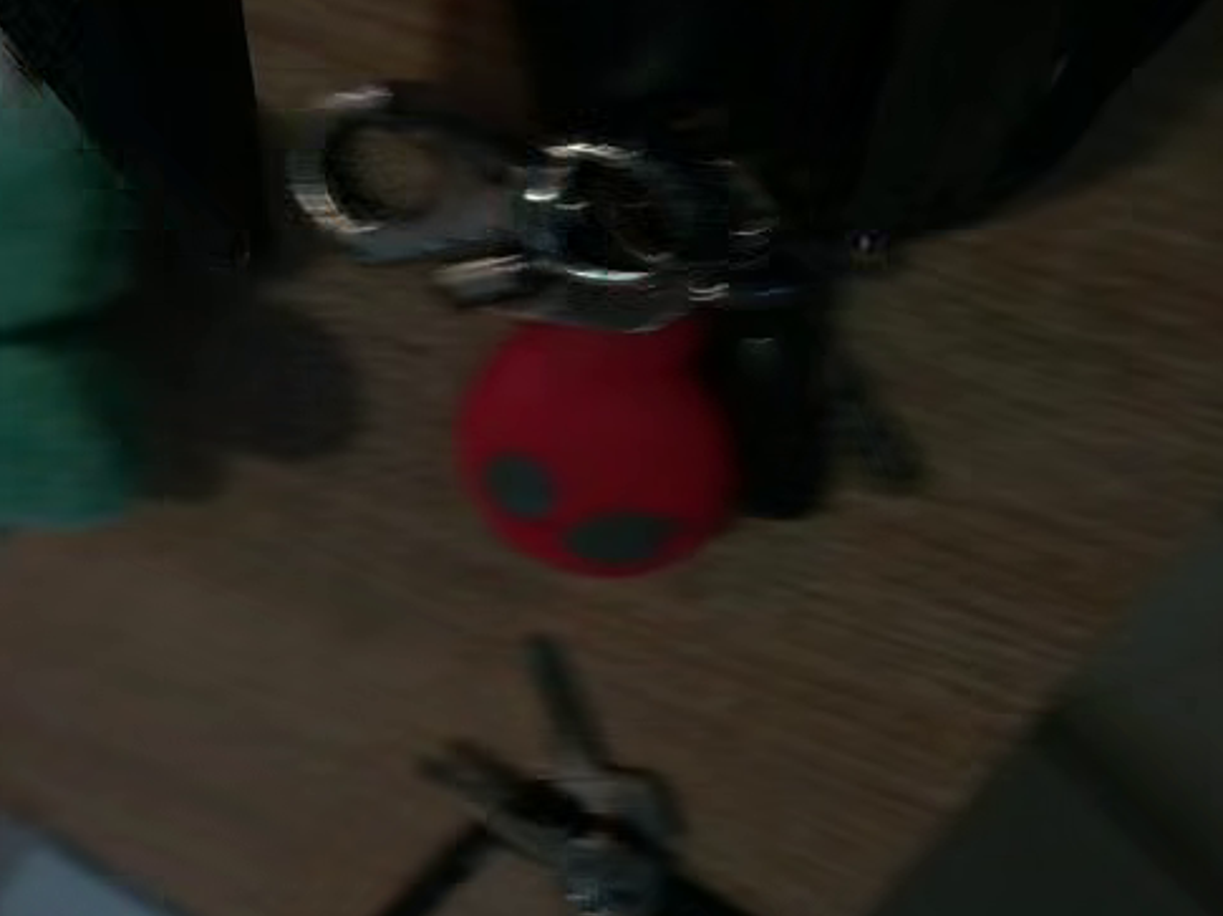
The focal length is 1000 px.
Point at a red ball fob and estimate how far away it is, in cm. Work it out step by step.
Location: (596, 440)
Endpoints: (460, 454), (732, 445)
Size in pixels = √((732 − 460)² + (454 − 445)²) = 272 px
Actual size ≈ 3.6 cm
Distance = focal length × actual size / size in pixels = 1000 × 3.6 / 272 = 13.2 cm
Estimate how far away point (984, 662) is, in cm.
15.3
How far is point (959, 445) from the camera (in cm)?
13.4
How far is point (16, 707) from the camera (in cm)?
23.5
